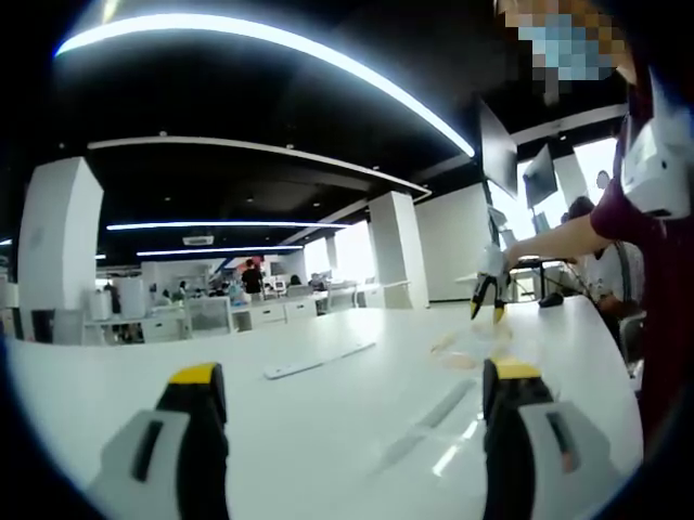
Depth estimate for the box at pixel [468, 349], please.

Looks like 423 millimeters.

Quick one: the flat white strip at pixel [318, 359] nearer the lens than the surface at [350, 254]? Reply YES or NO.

YES

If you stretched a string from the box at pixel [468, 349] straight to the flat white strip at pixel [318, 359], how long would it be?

About 362 millimeters, straight-line.

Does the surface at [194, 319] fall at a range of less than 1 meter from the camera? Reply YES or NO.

NO

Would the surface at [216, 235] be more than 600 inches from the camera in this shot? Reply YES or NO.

NO

